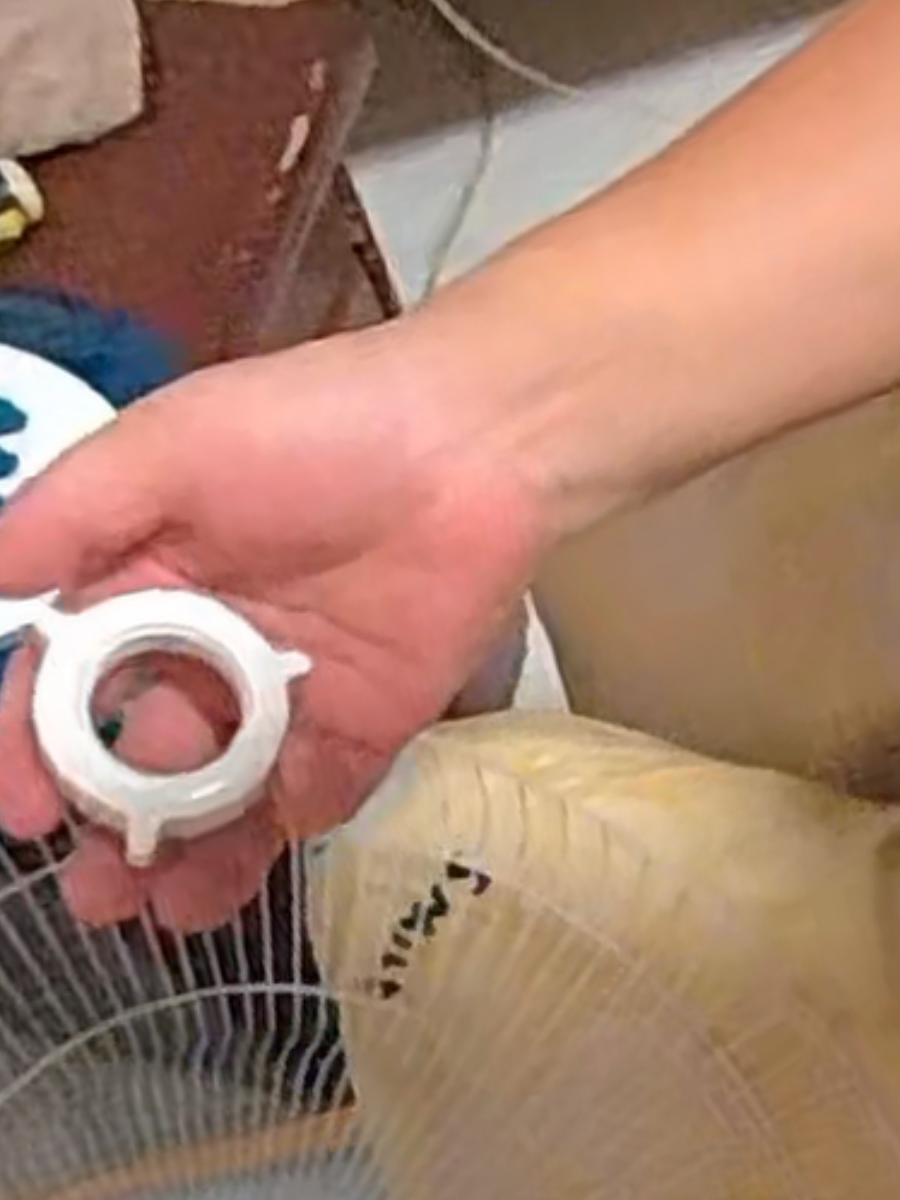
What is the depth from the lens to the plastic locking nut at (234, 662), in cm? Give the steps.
Opposite edges: (147, 587), (147, 865)
Real size parallel to the image plane ≈ 5.7 cm
Size in pixels = 865 − 587 = 278 px
Focal length ≈ 1650 px
Distance = focal length × real size / size in pixels = 1650 × 5.7 / 278 = 33.8 cm
